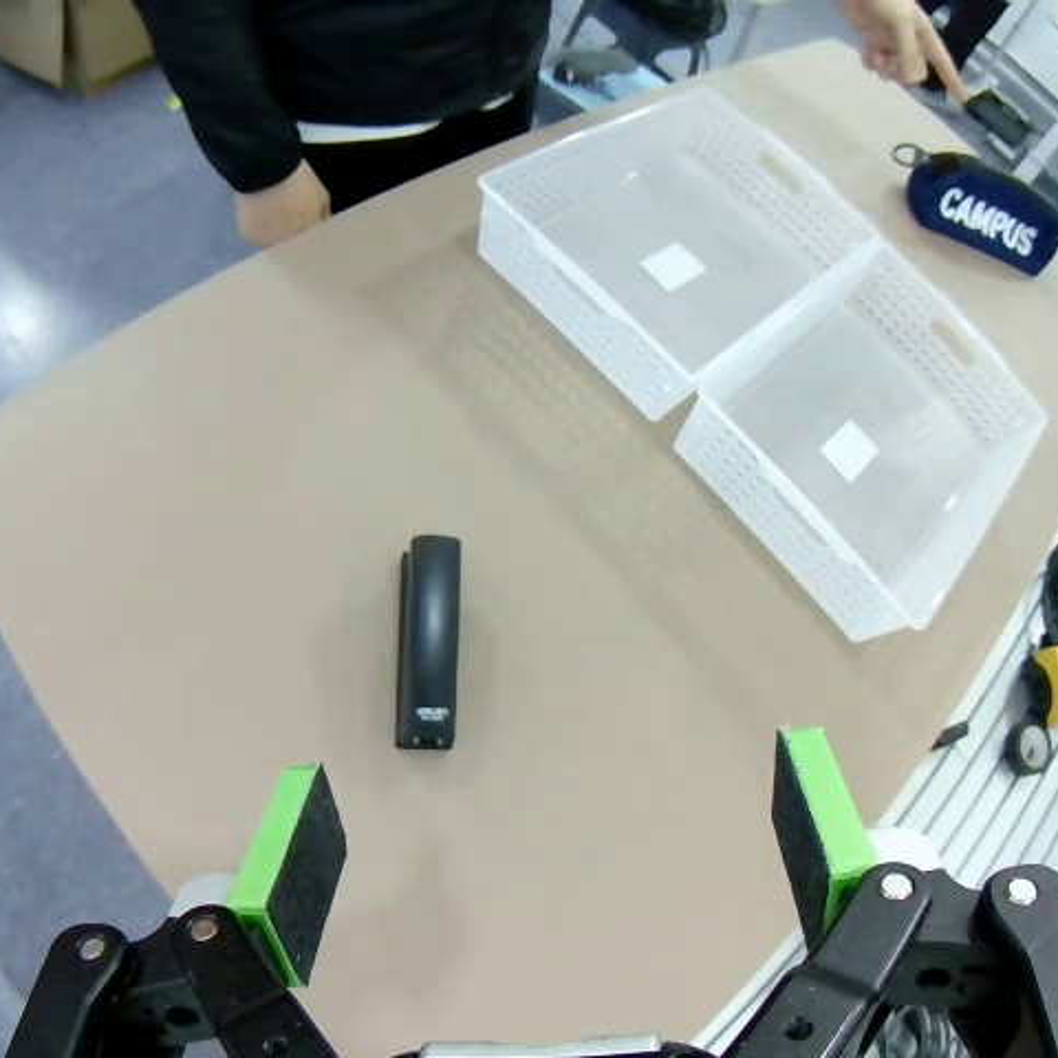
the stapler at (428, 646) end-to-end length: 11 centimetres
